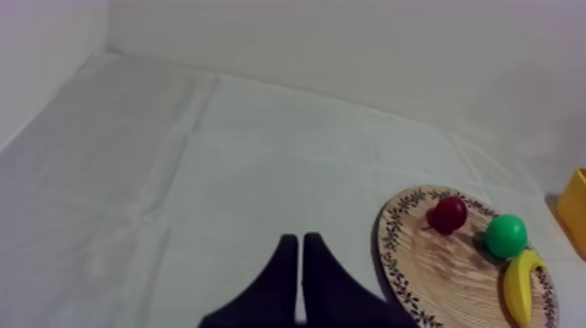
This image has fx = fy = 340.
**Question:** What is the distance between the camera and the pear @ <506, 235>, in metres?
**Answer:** 0.40 m.

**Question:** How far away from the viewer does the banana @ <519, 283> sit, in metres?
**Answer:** 0.34 m.

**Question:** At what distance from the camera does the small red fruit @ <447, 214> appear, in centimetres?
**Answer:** 41 cm.

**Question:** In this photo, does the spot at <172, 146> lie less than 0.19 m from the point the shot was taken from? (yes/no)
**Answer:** No.

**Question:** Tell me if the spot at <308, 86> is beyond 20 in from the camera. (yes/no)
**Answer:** Yes.

